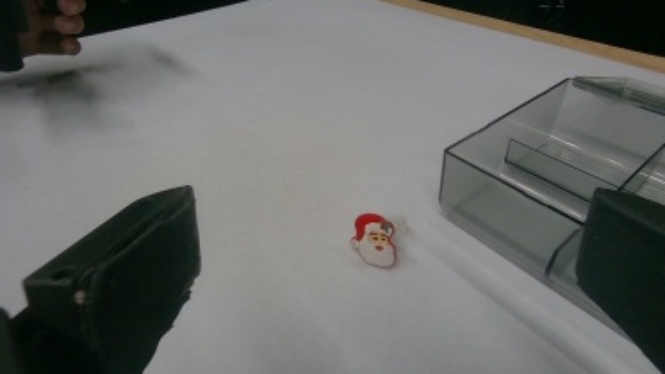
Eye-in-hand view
The width across the Santa charm works out to 0.020 m.
Along the camera's viewing axis, the Santa charm is 0.183 m out.
